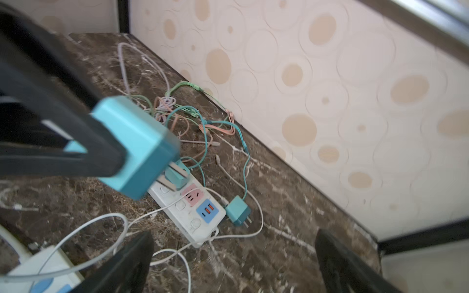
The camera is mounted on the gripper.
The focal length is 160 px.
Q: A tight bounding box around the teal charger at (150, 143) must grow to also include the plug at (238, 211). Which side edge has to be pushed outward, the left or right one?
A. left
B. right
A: B
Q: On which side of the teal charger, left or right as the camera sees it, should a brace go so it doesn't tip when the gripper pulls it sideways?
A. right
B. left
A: A
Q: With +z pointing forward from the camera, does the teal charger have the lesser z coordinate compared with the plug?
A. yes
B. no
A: A
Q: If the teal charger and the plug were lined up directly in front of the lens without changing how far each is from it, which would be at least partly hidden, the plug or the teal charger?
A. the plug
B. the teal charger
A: A
